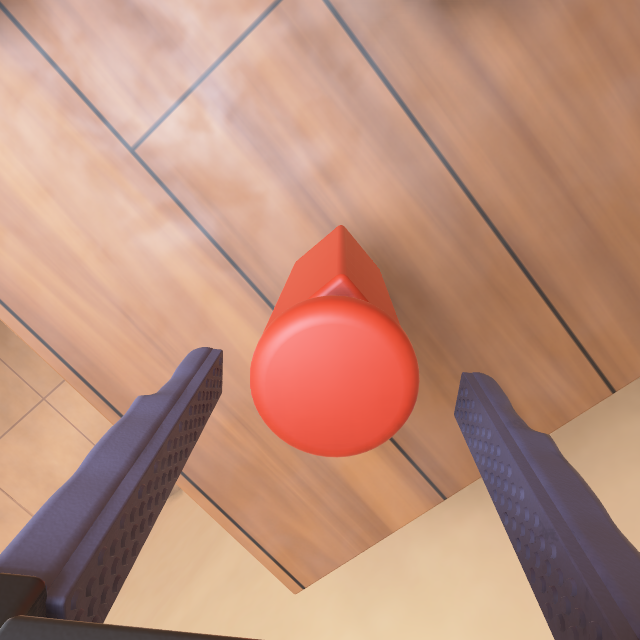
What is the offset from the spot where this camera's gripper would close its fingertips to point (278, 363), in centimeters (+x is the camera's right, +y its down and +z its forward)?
(-1.5, -1.3, -6.9)

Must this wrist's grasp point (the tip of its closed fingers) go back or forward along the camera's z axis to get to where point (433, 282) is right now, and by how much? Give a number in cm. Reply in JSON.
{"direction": "forward", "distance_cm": 9.9}

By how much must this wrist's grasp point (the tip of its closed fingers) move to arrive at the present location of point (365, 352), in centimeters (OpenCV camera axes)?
(0.2, -1.5, -7.1)

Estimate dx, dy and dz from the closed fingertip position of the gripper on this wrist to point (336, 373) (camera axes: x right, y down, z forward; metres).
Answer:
(-0.004, -0.011, -0.069)

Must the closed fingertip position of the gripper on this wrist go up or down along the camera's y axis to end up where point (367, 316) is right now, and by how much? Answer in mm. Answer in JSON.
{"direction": "up", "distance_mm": 22}

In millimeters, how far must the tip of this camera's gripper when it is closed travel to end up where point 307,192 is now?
125

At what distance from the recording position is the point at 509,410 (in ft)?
0.454

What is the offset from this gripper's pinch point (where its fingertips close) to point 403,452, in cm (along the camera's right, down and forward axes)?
(4.5, 6.1, 13.3)

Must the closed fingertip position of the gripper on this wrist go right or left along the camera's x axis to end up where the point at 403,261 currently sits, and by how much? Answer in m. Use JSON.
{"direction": "right", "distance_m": 0.039}

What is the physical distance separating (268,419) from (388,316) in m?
0.033

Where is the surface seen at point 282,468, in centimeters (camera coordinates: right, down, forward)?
(-2.4, 9.5, 30.7)

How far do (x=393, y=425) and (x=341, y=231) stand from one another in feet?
0.339

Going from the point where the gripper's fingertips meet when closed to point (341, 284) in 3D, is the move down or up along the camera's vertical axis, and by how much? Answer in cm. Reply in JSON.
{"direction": "up", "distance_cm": 3.0}

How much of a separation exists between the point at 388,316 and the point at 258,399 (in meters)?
0.032

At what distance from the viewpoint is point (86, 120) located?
0.810ft

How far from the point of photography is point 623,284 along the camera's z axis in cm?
26.2

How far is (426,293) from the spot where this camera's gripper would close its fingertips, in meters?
0.119

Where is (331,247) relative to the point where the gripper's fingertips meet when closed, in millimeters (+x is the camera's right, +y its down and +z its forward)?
(-3, -46, -3)

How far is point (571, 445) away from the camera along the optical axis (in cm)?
47.8

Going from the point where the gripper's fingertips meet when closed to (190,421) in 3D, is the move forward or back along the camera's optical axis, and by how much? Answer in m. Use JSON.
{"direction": "back", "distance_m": 0.037}
